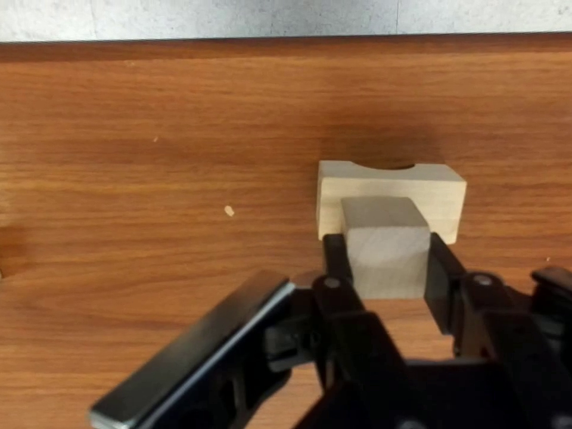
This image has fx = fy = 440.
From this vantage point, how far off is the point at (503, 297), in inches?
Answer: 4.6 inches.
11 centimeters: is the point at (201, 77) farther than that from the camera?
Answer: Yes.
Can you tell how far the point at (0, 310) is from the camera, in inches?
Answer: 9.7 inches.
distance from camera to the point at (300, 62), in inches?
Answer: 7.6 inches.
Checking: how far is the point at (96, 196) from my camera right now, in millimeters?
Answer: 220 millimeters.
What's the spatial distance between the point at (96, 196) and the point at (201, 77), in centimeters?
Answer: 7.9 centimeters.
